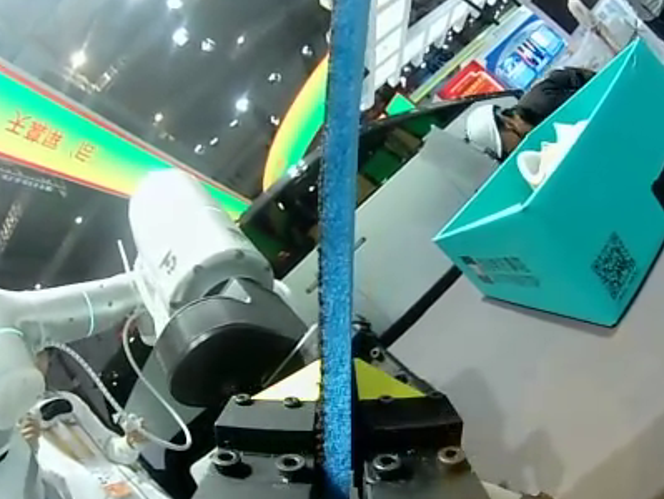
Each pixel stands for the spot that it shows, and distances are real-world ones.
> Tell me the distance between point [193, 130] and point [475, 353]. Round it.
676 centimetres
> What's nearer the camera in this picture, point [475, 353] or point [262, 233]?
point [475, 353]
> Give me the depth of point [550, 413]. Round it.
23 centimetres
